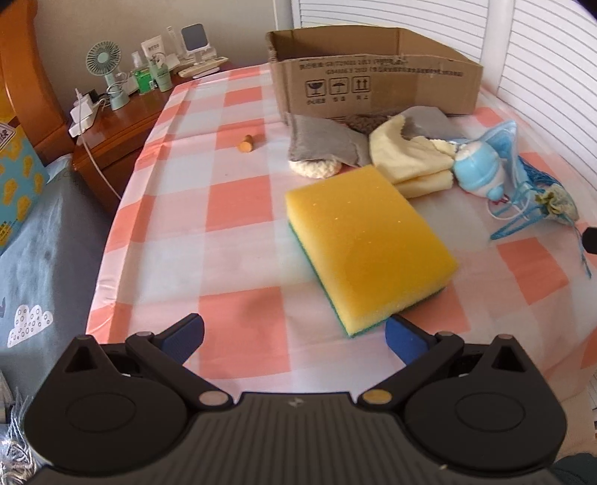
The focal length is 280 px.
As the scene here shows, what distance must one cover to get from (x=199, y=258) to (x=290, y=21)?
1042 millimetres

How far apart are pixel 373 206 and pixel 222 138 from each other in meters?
0.199

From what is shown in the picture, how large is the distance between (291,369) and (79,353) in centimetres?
10.7

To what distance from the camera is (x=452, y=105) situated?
0.863 ft

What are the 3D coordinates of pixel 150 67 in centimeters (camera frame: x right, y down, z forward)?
(-35.5, -44.7, 50.8)

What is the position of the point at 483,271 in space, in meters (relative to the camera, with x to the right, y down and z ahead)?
(0.131, 0.015, 0.161)

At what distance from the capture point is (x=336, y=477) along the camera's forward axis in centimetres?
3.5

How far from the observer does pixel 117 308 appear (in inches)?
6.63

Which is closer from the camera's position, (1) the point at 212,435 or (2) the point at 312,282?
(1) the point at 212,435

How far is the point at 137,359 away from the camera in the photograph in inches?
2.85

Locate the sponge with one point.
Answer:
[368, 246]

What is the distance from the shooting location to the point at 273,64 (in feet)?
0.718

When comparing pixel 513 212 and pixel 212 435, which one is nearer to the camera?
pixel 212 435

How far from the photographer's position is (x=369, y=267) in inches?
5.44

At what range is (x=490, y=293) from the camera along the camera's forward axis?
15.1cm

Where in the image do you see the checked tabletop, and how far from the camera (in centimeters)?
[187,231], 20.8 centimeters

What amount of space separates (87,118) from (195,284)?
677 mm

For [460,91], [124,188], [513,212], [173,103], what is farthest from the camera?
[124,188]

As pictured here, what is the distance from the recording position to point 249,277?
18.0cm
